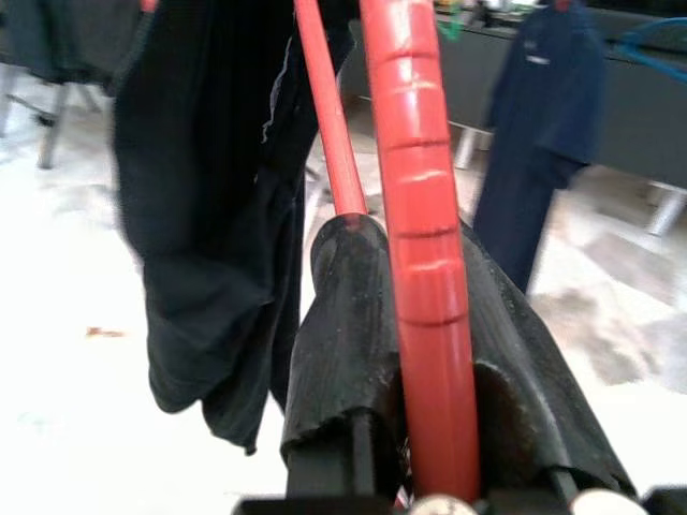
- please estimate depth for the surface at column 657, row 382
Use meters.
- about 1.047 meters
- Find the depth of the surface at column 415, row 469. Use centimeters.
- about 6.2 centimeters
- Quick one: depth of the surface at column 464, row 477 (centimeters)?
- about 6.2 centimeters
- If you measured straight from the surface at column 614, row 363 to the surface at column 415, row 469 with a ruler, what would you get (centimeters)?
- about 125.0 centimeters
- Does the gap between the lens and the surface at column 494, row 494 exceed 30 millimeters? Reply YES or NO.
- YES
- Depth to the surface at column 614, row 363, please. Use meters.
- about 1.085 meters
